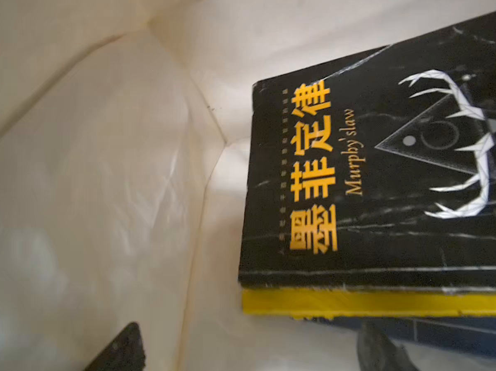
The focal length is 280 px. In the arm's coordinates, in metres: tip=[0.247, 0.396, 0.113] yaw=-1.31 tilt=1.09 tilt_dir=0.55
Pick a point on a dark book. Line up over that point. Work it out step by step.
Dark book: pixel (437, 172)
Going straight down, the gripper lands at: (297, 345)
Offset right in the image ≈ 0.079 m
Offset up in the image ≈ 0.068 m
Image right, in the arm's axes = (cos(yaw), sin(yaw)) = (cos(-1.31), sin(-1.31)) = (0.258, -0.966)
Image up, in the arm's axes = (-sin(yaw), cos(yaw)) = (0.966, 0.258)
Move = offset right * image right + offset up * image up = 0.079 * (0.258, -0.966) + 0.068 * (0.966, 0.258) = (0.086, -0.059) m
Goal = tip + move = (0.247, 0.396) + (0.086, -0.059) = (0.333, 0.337) m
Distance to move = sqrt(0.086^2 + (-0.059)^2) = 0.104 m
Lined up before moving (within 0.02 m)? 0.104 >= 0.02, so no
